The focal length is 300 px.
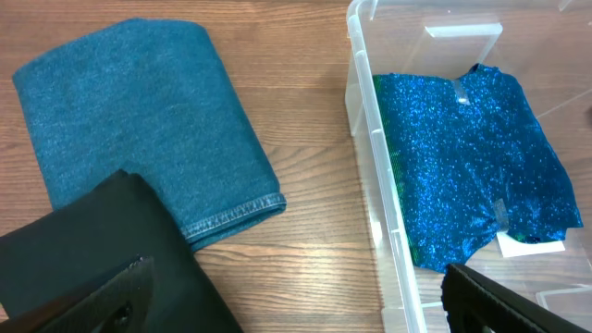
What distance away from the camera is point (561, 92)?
1.161 feet

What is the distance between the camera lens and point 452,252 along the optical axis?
30.3cm

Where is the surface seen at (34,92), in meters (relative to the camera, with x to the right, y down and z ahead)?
(-0.303, -0.087, 0.342)

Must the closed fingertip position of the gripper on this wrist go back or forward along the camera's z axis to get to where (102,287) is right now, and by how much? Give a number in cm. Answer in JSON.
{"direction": "back", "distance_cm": 2.3}

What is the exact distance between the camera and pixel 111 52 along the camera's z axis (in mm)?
352

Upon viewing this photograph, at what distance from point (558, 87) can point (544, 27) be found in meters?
0.074

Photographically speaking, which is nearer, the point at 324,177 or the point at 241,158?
the point at 241,158

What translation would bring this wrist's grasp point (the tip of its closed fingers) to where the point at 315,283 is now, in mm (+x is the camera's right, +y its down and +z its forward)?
(21, 92, 230)

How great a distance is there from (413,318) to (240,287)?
0.191 meters

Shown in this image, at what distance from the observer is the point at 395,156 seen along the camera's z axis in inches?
13.12

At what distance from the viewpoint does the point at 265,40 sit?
448mm

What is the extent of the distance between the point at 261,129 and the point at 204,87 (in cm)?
8.7

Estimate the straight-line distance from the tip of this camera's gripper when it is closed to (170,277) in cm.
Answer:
21.3

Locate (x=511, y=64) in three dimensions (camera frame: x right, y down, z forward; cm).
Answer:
(28.0, -13.5, 39.0)

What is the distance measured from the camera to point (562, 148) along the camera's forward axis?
39.0cm

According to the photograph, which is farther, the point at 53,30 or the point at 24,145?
the point at 53,30

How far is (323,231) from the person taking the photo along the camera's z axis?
0.345 meters

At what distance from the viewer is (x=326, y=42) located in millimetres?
449

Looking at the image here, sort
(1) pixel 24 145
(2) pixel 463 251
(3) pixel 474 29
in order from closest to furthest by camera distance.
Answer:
(2) pixel 463 251, (3) pixel 474 29, (1) pixel 24 145

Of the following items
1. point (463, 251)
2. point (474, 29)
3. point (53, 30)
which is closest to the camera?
point (463, 251)

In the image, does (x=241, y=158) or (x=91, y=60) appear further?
(x=91, y=60)

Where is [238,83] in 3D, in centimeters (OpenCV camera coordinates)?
(-8.3, -11.7, 41.9)

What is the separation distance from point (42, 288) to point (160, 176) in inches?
5.20

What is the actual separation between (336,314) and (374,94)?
0.740ft

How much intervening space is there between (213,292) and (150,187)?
120 millimetres

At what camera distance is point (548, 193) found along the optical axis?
0.322 m

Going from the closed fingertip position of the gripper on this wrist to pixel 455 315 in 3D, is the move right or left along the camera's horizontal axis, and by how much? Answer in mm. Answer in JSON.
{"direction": "right", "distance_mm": 47}
